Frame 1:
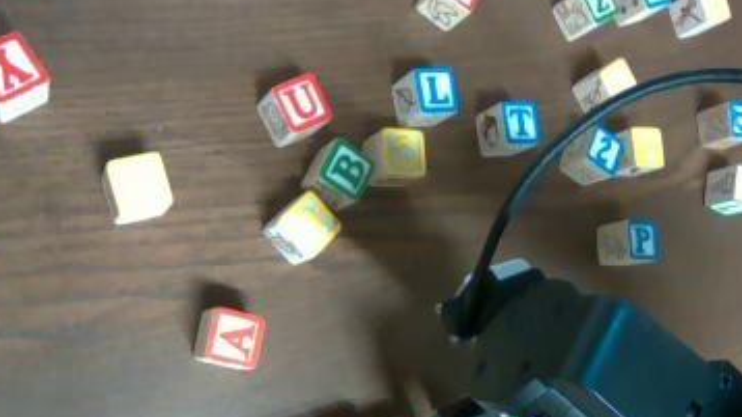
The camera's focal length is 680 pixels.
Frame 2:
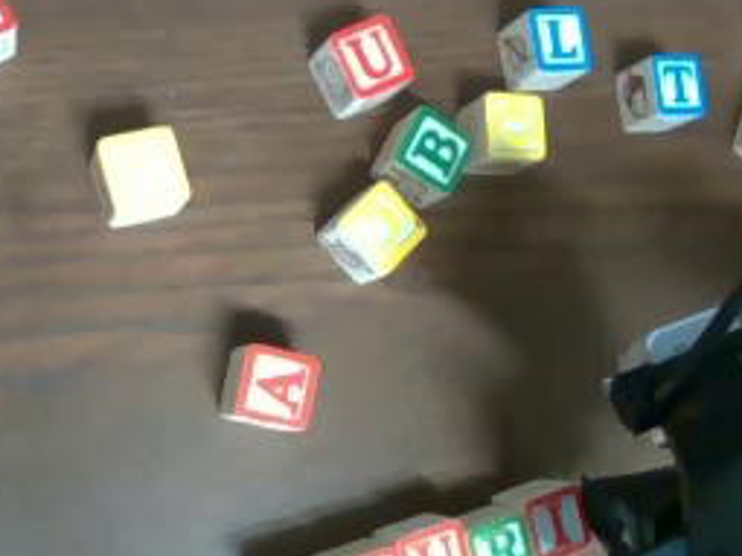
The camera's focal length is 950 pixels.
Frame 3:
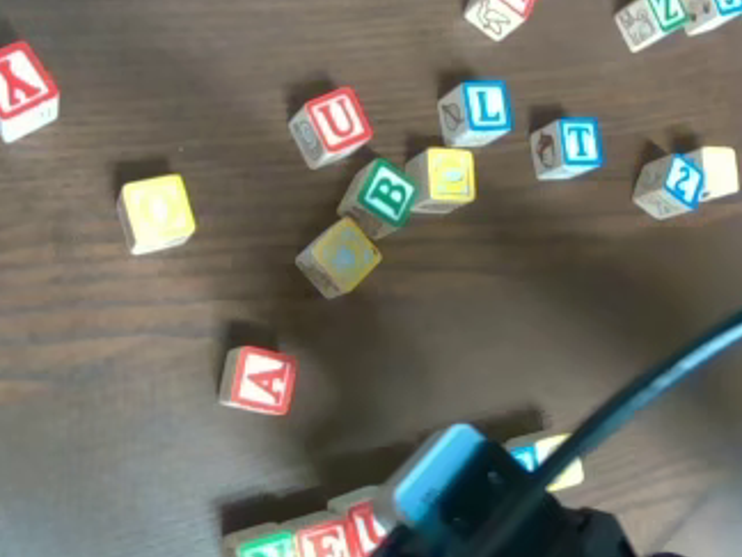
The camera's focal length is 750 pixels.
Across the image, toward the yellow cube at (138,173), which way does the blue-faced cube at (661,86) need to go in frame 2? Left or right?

Left

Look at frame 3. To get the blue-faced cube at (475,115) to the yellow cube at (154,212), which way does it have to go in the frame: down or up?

Down

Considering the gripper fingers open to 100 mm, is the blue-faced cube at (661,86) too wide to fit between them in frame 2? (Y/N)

N

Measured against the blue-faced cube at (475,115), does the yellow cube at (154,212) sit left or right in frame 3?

Left

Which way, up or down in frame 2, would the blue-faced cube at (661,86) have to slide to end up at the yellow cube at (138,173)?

Down

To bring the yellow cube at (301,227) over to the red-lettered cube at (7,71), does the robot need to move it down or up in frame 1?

Up

